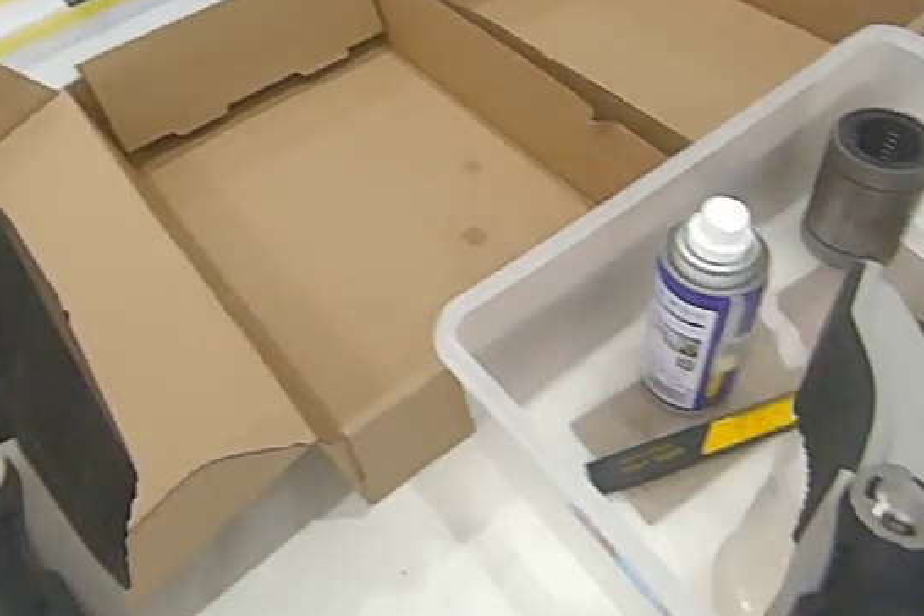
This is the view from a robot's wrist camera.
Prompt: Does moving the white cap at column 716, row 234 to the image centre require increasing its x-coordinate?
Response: no

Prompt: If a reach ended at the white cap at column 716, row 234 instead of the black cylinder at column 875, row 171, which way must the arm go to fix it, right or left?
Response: right

